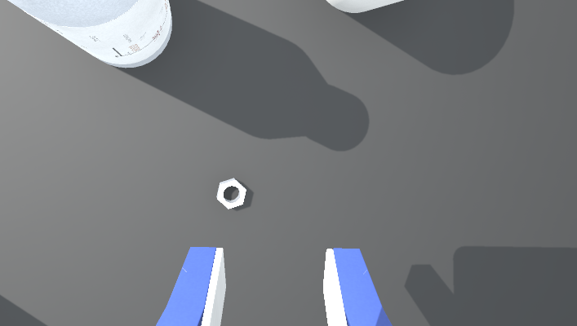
Input: So which is further, the spot at 460,288 or the nut at 234,201?
Output: the spot at 460,288
Input: Which one is farther, camera-wise: the spot at 335,12 or the spot at 555,274?
Output: the spot at 555,274
Input: Who is nearer to the camera, the spot at 304,22 or the spot at 574,53?
Output: the spot at 304,22
Input: What distance is the spot at 46,224 from the camera at?
Output: roughly 22.5 cm
Input: distance the spot at 335,12 and the nut at 234,201
Output: roughly 13.4 cm
